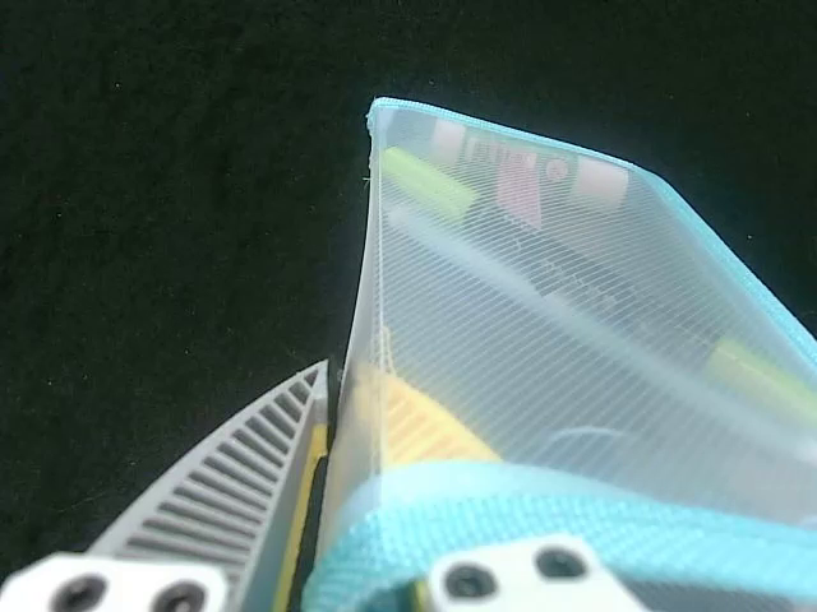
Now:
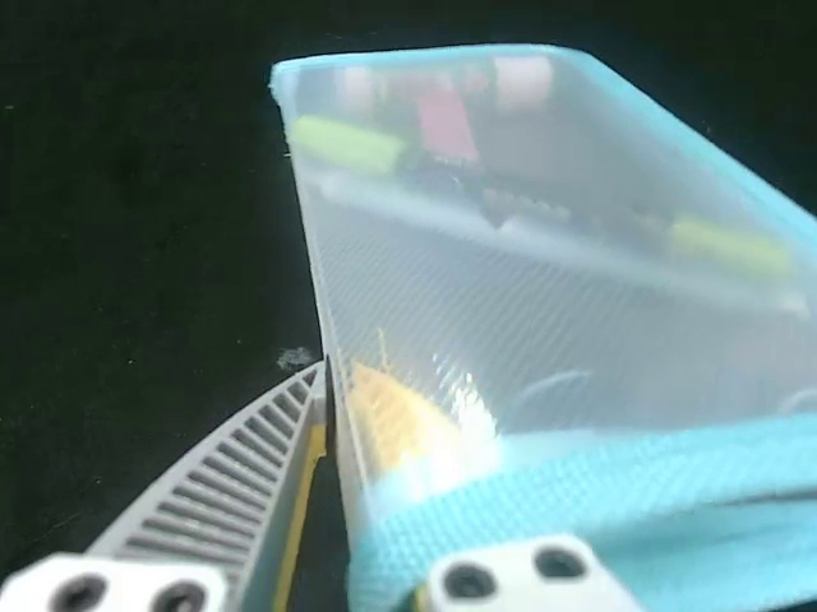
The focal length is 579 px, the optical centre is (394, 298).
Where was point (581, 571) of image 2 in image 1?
on the gripper
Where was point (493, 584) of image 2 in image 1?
on the gripper
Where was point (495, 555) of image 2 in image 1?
on the gripper
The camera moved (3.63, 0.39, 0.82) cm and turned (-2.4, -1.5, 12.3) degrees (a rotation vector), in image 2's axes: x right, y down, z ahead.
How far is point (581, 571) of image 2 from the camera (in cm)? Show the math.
In image 1: it moves with the camera, so can't triangulate
Estimated depth ≈ 7.5 cm
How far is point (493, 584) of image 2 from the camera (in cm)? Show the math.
In image 1: it moves with the camera, so can't triangulate
Estimated depth ≈ 7.1 cm
